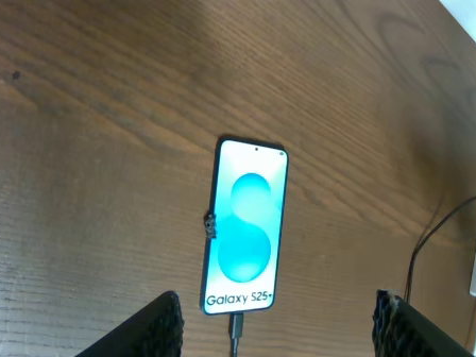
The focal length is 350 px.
Question: Going 45 centimetres along the direction the fingers point: short of the phone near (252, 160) still?
Answer: No.

Question: Would the tool's pointing direction hit within 3.7 centimetres of the phone?
Answer: No.

